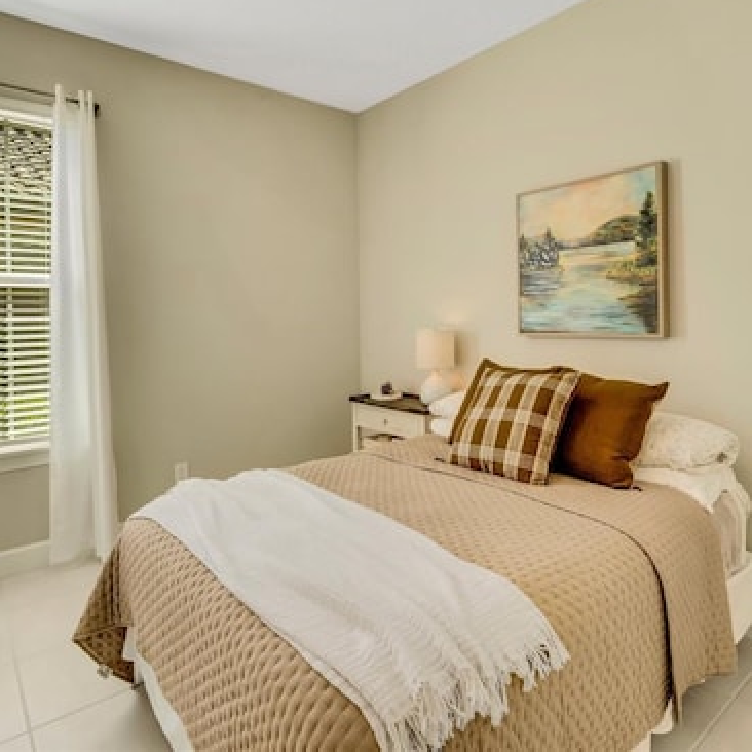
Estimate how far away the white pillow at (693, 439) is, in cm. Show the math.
Opposite edges: (643, 437), (737, 456)
True size ≈ 34.0 cm
Size in the image = √((737 - 643)² + (456 - 437)²) = 96 px
Focal length ≈ 560 px
Distance = focal length · true size / size in the image = 560 · 34.0 / 96 = 198.3 cm
